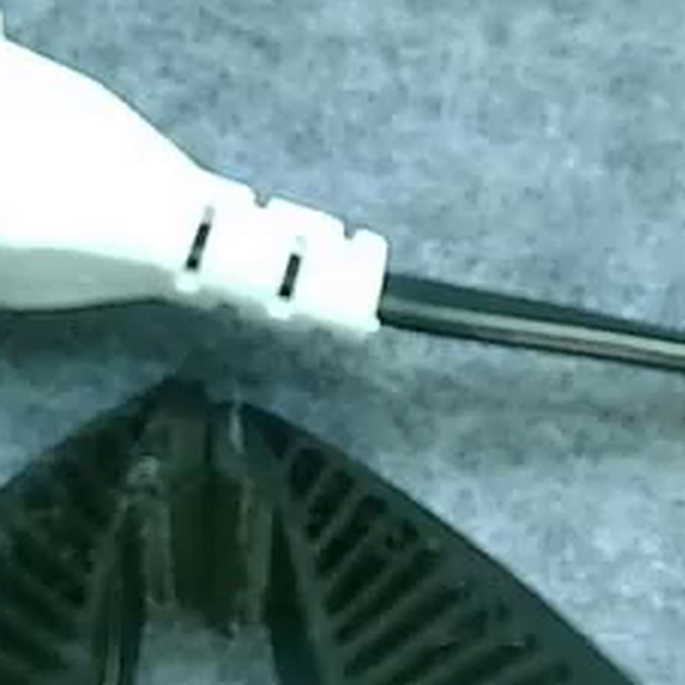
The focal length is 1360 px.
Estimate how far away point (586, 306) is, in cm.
15.5
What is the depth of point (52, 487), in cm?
11.4
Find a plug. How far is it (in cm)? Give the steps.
Position in the image: (1, 185)
Edges: (8, 307), (26, 51)
Apparent size = sqrt((26 - 8)^2 + (307 - 51)^2) = 257 px
Real size ≈ 2.4 cm
Distance from the camera = focal length * real size / apparent size = 1360 * 2.4 / 257 = 12.7 cm
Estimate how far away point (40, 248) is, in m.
0.12
